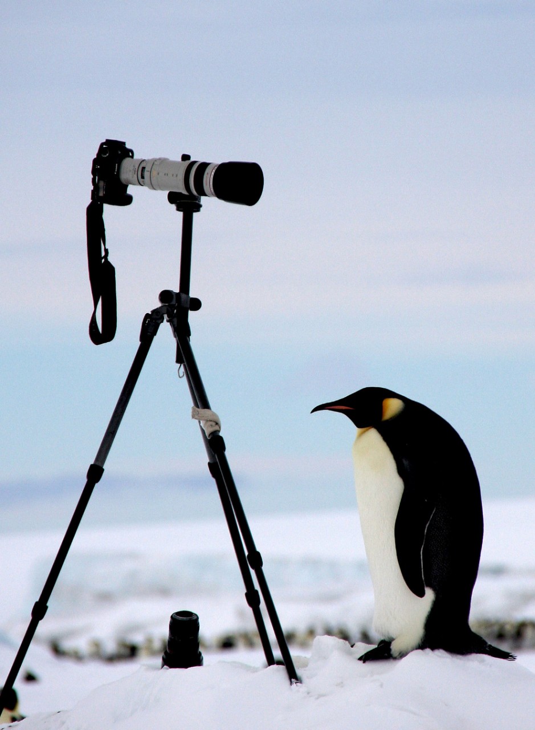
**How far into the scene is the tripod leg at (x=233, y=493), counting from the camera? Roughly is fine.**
Roughly 10 ft.

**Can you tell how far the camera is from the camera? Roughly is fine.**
Roughly 10 ft.

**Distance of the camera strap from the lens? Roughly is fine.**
Roughly 11 ft.

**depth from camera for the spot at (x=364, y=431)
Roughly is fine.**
Roughly 10 ft.

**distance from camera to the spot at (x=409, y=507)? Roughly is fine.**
Roughly 10 ft.

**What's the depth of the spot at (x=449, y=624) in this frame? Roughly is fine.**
Roughly 10 ft.

